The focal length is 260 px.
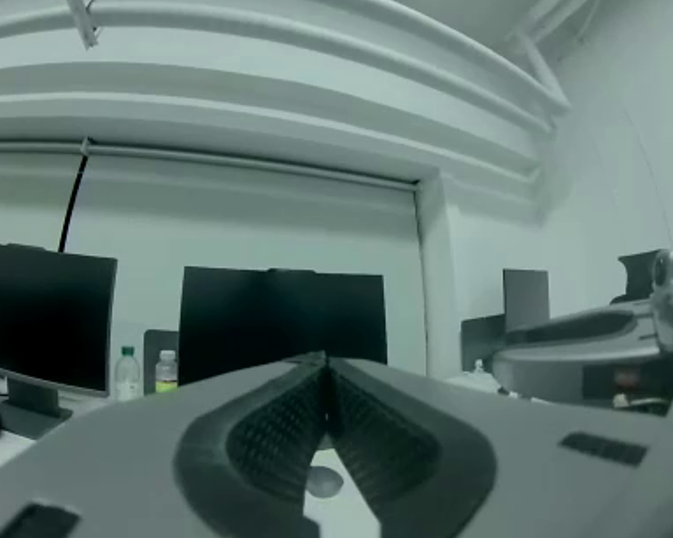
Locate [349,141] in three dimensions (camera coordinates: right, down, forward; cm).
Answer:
(6.3, -57.9, 110.7)

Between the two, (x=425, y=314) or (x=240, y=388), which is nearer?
(x=240, y=388)

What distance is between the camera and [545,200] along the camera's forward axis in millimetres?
1590

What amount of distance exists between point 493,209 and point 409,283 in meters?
0.714

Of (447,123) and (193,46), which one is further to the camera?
(447,123)

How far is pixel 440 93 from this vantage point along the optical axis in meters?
1.269

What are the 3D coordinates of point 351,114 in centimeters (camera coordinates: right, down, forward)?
(7.7, -74.0, 113.8)

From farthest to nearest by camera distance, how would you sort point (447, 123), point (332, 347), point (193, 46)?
point (447, 123), point (193, 46), point (332, 347)

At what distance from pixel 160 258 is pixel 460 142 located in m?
1.660

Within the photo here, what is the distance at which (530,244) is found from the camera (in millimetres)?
1548

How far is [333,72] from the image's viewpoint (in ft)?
3.321

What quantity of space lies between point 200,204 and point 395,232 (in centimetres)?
96.6

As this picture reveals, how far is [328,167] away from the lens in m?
1.252

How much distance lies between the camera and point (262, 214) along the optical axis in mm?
1132

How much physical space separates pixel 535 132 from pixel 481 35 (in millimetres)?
992

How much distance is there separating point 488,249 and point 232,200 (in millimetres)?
1341

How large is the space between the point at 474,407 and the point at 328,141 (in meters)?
1.166

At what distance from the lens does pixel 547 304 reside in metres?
1.282

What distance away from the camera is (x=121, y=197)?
90.6 centimetres

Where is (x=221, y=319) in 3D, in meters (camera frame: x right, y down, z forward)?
(-0.265, 0.123, 0.585)

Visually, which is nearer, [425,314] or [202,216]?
[202,216]

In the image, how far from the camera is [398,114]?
1149 mm

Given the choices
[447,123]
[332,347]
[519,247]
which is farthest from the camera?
[519,247]
